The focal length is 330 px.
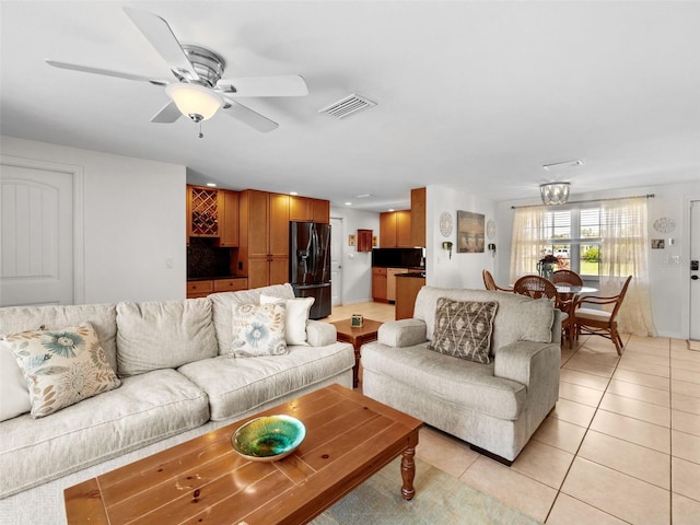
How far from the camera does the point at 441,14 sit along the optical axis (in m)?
1.37

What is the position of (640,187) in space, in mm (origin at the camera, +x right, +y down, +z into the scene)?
(4451, -1148, 5008)

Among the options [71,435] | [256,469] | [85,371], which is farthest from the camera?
[85,371]

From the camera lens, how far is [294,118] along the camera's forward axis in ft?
8.10

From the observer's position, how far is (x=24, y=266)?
3070mm

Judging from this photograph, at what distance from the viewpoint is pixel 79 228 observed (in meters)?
3.27

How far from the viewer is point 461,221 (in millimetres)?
5555

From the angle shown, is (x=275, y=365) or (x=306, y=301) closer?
(x=275, y=365)

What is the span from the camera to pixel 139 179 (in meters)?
3.62

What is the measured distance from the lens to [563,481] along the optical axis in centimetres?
180

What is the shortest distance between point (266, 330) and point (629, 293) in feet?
18.4

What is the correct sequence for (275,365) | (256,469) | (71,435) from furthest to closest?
(275,365)
(71,435)
(256,469)

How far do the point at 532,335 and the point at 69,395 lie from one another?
2.79 metres

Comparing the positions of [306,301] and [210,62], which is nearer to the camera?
[210,62]

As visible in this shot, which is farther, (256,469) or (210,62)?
(210,62)

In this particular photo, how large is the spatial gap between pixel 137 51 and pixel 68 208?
2.40 metres

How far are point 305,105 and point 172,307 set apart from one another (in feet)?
5.69

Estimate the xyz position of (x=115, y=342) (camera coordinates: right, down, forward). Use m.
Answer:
(-1.51, 0.52, 2.11)

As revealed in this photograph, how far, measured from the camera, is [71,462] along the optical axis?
1.44 m

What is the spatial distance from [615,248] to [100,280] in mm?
7048

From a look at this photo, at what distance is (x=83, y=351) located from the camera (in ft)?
5.88

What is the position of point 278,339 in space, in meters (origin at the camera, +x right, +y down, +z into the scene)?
(-0.54, 0.58, 2.47)

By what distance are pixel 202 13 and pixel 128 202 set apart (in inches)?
112
